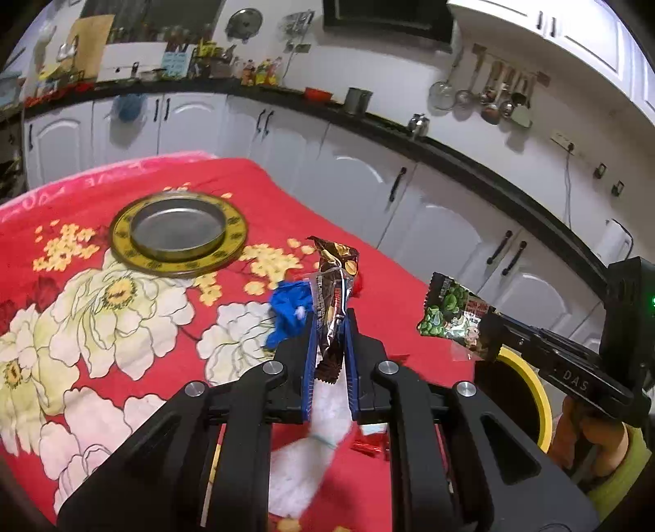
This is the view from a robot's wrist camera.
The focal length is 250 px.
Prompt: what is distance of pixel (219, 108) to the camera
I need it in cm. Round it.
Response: Roughly 123 centimetres.

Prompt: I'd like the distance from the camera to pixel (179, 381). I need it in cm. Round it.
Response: Looks like 16 centimetres.

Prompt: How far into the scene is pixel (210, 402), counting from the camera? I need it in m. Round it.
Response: Depth: 0.06 metres.

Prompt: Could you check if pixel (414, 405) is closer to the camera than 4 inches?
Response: Yes.

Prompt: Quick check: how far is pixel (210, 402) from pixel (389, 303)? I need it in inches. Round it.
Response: Approximately 11 inches.

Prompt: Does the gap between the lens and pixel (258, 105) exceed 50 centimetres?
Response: Yes.

